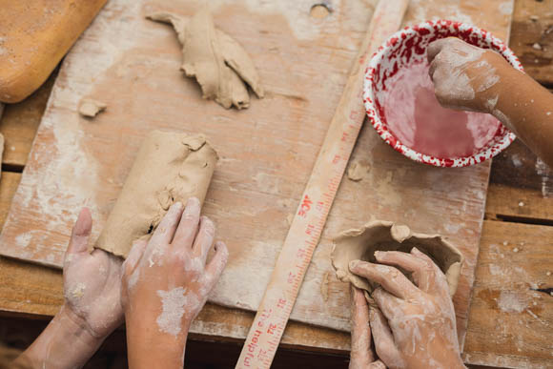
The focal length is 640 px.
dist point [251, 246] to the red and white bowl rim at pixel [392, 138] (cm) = 17.9
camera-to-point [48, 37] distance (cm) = 65.4
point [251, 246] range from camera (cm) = 65.1
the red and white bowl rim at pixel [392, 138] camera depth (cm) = 61.1
